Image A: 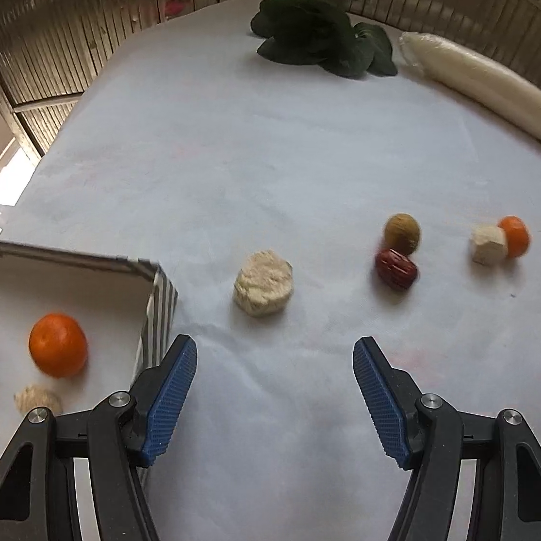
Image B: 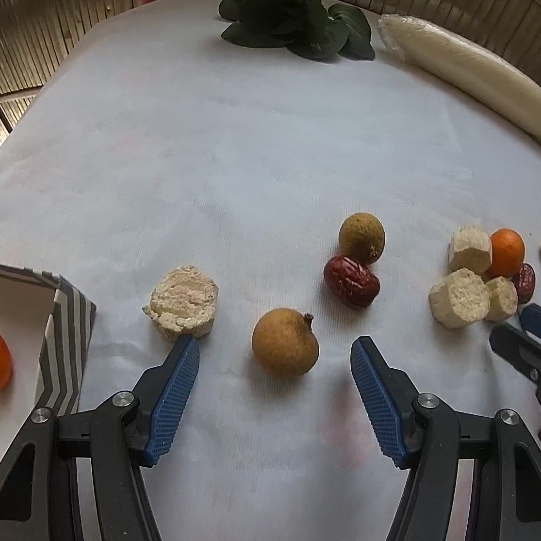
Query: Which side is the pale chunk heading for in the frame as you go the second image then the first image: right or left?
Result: right
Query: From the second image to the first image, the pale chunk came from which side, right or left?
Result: left
